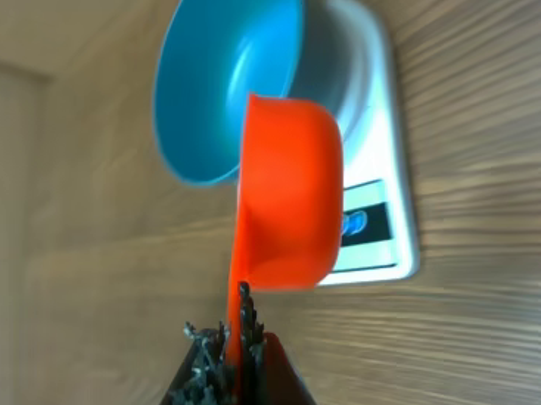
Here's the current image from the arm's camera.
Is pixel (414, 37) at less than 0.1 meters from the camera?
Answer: No
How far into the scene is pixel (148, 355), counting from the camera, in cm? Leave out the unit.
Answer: 53.1
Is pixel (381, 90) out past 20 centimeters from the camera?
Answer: Yes
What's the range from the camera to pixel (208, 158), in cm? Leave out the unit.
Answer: 36.5
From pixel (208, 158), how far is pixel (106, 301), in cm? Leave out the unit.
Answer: 35.0
